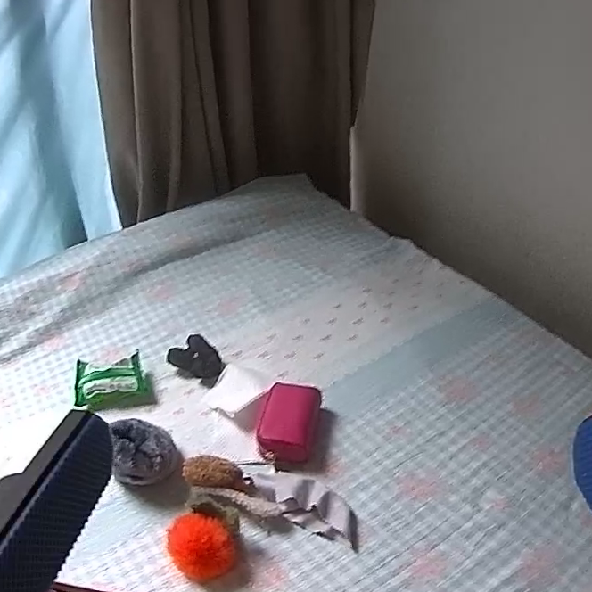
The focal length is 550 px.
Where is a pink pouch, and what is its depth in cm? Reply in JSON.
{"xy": [291, 407], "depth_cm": 64.4}
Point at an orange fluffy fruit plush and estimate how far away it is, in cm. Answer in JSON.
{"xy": [201, 544], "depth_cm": 48.2}
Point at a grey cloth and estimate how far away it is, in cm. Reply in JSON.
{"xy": [231, 17], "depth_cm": 99.9}
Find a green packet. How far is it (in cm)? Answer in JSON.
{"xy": [102, 387], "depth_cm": 67.1}
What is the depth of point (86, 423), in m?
0.100
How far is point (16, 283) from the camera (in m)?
0.815
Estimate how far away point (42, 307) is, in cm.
80.0
